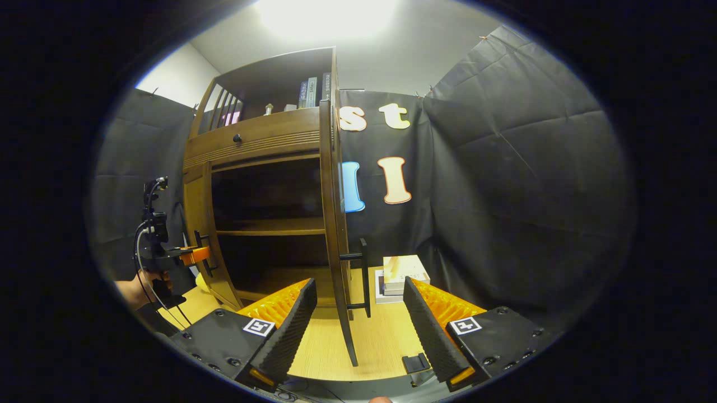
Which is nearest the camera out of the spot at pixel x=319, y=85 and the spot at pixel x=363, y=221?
spot at pixel x=319, y=85
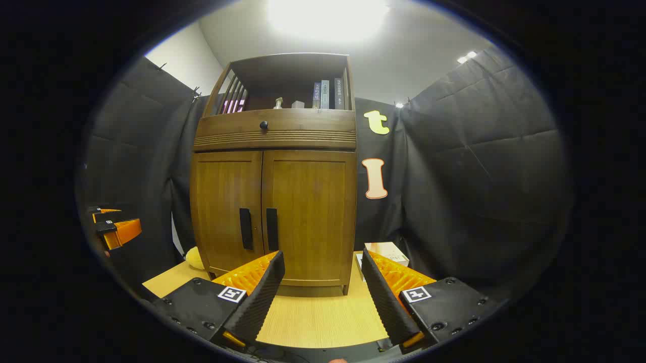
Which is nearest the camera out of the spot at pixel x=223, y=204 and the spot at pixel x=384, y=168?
spot at pixel x=223, y=204
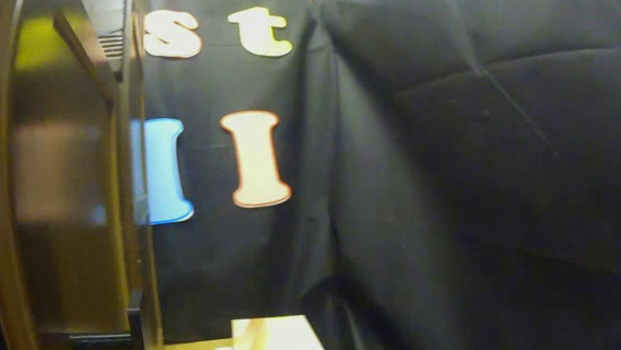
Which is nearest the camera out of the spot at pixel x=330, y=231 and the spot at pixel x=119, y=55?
spot at pixel x=119, y=55
